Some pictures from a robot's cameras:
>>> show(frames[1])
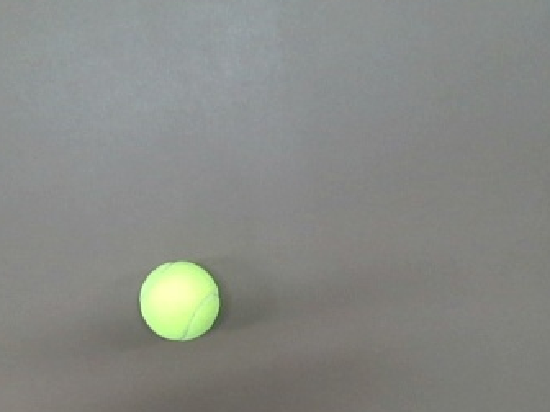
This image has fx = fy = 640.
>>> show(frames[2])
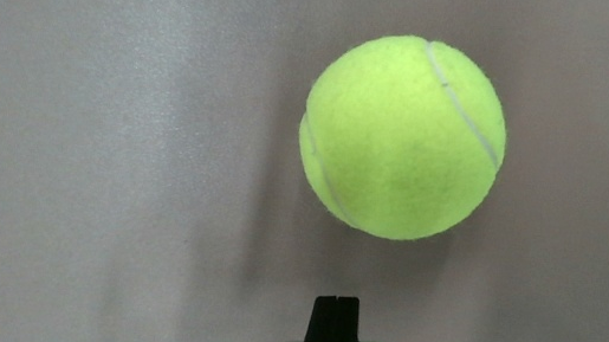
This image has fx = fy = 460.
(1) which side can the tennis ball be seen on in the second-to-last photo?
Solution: left
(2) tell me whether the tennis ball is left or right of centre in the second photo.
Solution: right
